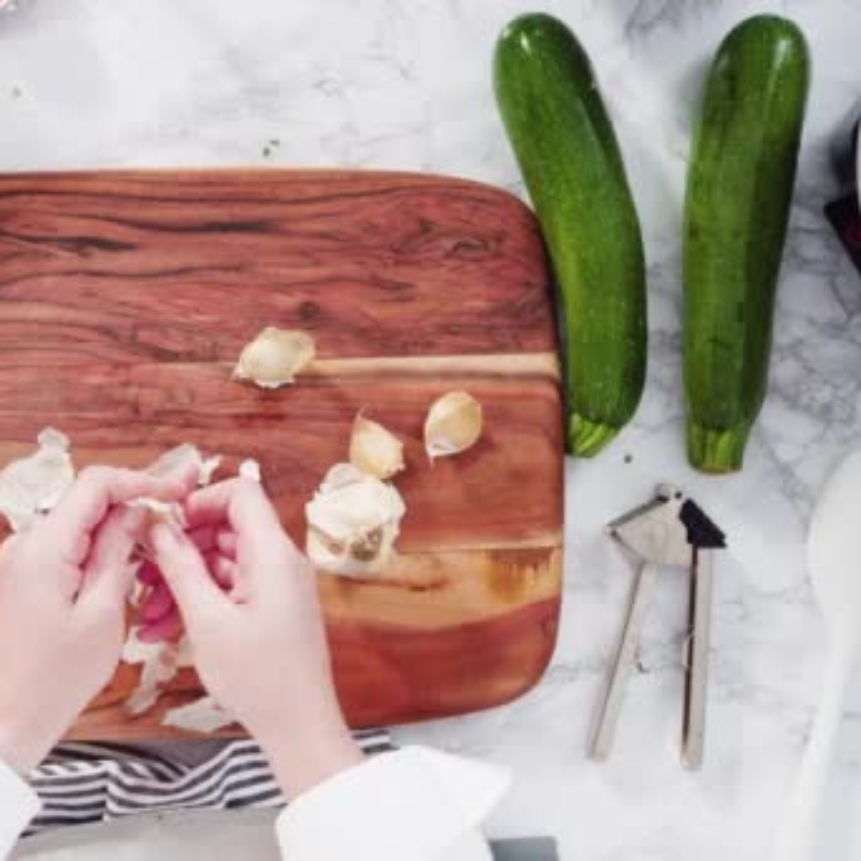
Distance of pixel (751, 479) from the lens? ~1209 mm
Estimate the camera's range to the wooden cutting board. ~1148 mm
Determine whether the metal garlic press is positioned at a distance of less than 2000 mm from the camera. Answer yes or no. yes
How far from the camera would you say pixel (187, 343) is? ~1150 mm
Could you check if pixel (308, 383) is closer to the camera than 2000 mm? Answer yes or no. yes
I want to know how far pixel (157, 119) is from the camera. ~1189 mm
